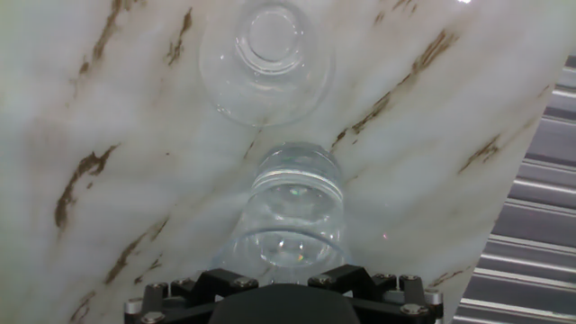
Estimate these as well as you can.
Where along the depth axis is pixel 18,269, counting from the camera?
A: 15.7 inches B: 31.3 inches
A: 15.7 inches
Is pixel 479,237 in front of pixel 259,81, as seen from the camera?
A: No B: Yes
A: No
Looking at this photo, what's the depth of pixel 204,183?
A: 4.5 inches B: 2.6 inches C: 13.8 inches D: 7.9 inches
C: 13.8 inches
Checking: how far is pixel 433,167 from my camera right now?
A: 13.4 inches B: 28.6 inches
A: 13.4 inches
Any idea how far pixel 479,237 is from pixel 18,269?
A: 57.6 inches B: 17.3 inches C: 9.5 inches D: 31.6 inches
B: 17.3 inches
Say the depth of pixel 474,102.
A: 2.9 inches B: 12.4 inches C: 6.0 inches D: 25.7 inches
B: 12.4 inches
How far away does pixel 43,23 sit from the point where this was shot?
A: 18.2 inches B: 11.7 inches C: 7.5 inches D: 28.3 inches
B: 11.7 inches
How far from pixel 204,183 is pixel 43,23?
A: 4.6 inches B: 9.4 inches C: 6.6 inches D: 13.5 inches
C: 6.6 inches
